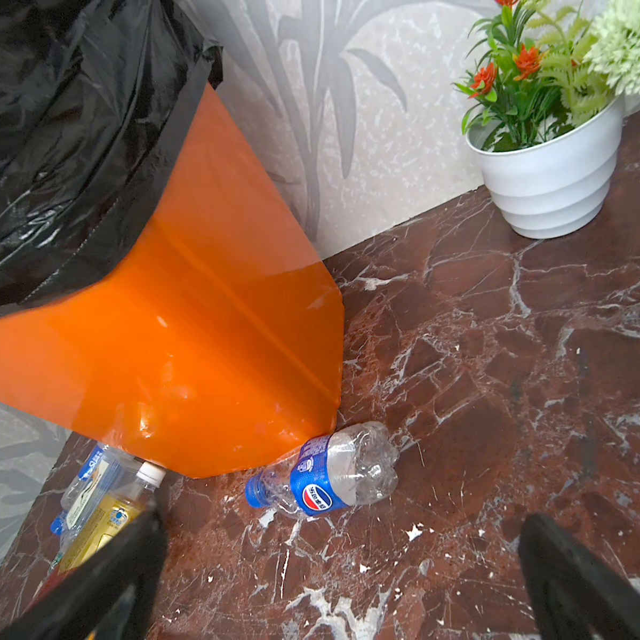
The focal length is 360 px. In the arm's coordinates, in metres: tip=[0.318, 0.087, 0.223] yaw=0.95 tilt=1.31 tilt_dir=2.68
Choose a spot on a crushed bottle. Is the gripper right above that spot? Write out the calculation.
Crushed bottle: at (325, 479)
Where the gripper would land: (511, 635)
Offset right in the image: about -0.107 m
Offset up in the image: about 0.100 m
Image right, in the arm's axes = (cos(yaw), sin(yaw)) = (cos(0.95), sin(0.95)) = (0.582, 0.813)
Image up, in the arm's axes = (-sin(yaw), cos(yaw)) = (-0.813, 0.582)
Move = offset right * image right + offset up * image up = -0.107 * (0.582, 0.813) + 0.100 * (-0.813, 0.582) = (-0.144, -0.029) m
Goal = tip + move = (0.318, 0.087) + (-0.144, -0.029) = (0.174, 0.058) m
Distance to move = sqrt((-0.144)^2 + (-0.029)^2) = 0.147 m
Lined up (within 0.02 m)? 0.147 >= 0.02, so no
